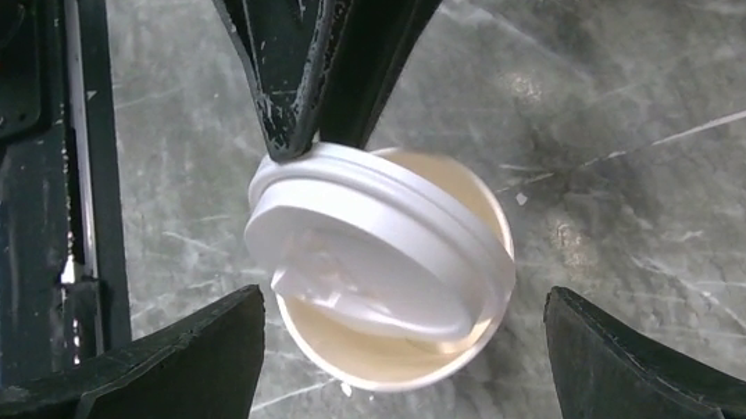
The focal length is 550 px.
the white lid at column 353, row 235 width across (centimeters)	8.2
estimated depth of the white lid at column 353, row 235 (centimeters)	14.5
